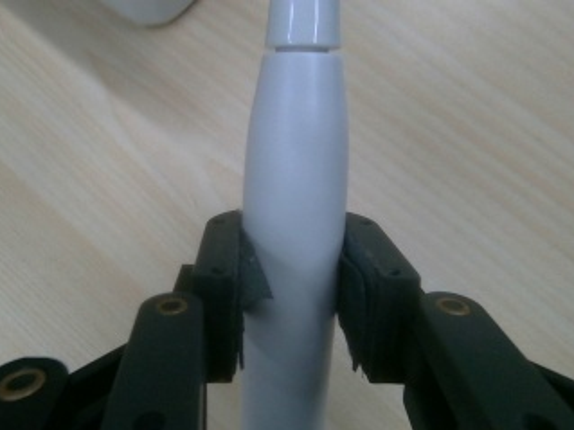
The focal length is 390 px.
### What's the camera depth reading for the spot at pixel 324,261 in mm? No need to be exact.
Its depth is about 88 mm.

### What's the camera depth reading for the spot at pixel 42,249 in mm? No need to be exact.
The spot at pixel 42,249 sits about 180 mm away.

### Quick one: depth of the spot at pixel 56,74 in mm? No need to be exact.
That's 197 mm.

### Which is at a greater distance from the camera, the spot at pixel 382,265 or the spot at pixel 85,40?
The spot at pixel 85,40 is the more distant one.

### How far are the spot at pixel 42,249 and the spot at pixel 56,74 from each other in mm? No need to be exact.
Approximately 93 mm.

### From this vantage point, how far off is the spot at pixel 31,26 in mm? No need to be exact.
Roughly 201 mm.

### I need to know if the spot at pixel 396,56 is closer than 150 mm to the camera.
No.

